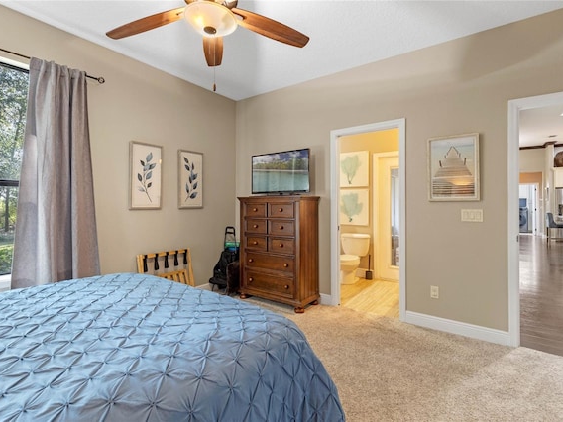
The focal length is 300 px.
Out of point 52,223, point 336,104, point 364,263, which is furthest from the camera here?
point 364,263

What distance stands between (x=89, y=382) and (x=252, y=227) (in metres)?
2.98

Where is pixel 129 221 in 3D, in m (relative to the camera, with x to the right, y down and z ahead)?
(-1.66, 0.11, 3.24)

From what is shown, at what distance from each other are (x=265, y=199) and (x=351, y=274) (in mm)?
1996

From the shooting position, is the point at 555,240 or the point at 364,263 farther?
the point at 555,240

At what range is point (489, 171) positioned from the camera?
2823mm

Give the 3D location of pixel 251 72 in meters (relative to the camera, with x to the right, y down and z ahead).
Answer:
(-0.37, -1.66, 3.63)

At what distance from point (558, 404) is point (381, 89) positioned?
2.98 meters

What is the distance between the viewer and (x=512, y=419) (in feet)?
5.85

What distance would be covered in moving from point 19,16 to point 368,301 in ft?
14.9

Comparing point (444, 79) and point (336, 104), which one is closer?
point (444, 79)

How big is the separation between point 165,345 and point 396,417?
1480 mm

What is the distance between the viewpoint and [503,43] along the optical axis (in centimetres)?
274

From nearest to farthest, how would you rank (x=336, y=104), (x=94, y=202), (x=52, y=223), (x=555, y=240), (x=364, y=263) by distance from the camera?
(x=52, y=223), (x=94, y=202), (x=336, y=104), (x=364, y=263), (x=555, y=240)

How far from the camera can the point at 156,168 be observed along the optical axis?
346 centimetres

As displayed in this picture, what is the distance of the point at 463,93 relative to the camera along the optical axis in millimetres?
2911

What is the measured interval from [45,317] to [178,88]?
3133 millimetres

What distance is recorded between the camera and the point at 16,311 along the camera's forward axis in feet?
4.64

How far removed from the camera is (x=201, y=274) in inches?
161

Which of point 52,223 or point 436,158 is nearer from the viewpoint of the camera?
point 52,223

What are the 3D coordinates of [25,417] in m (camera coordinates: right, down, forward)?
(-0.62, 0.50, 0.71)

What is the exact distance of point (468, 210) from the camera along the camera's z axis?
2917mm

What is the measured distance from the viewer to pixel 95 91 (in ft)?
9.63
